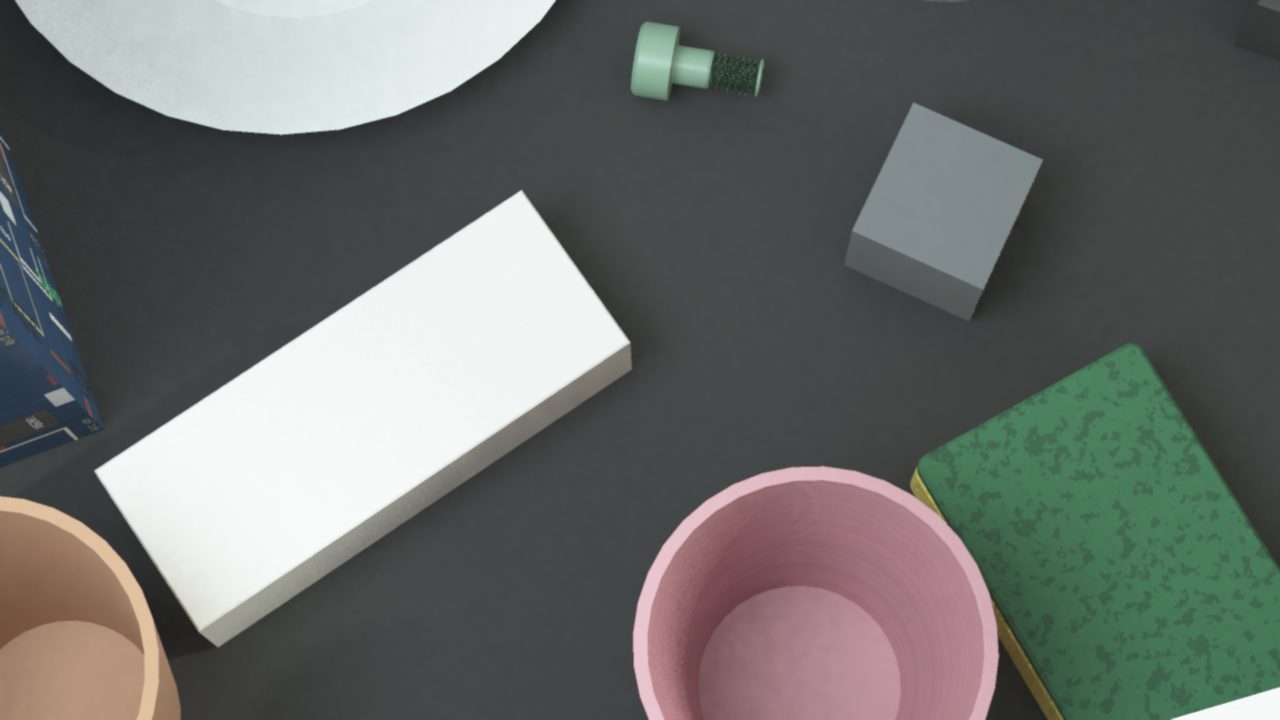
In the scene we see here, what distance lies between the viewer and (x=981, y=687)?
551mm

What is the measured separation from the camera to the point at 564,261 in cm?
62.5

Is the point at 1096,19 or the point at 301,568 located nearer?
the point at 301,568

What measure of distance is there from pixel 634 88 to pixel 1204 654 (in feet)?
0.651

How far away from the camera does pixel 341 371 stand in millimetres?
619

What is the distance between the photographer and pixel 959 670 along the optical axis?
1.873 feet

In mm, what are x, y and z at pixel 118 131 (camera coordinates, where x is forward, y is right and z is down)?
(664, -135, -59)

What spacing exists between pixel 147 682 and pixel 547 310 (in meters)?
0.140

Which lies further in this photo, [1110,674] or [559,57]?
[559,57]

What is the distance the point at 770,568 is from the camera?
614mm

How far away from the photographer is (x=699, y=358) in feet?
2.125

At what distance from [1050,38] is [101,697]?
0.959 ft

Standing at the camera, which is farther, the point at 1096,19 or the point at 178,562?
the point at 1096,19

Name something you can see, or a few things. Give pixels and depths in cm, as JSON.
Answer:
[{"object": "block", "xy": [941, 211], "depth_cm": 62.6}]

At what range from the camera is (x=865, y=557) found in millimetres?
598

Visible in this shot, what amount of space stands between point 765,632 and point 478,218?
0.129 m

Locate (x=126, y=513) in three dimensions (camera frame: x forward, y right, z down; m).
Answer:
(0.611, -0.122, 0.036)

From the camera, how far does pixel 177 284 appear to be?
2.146 feet
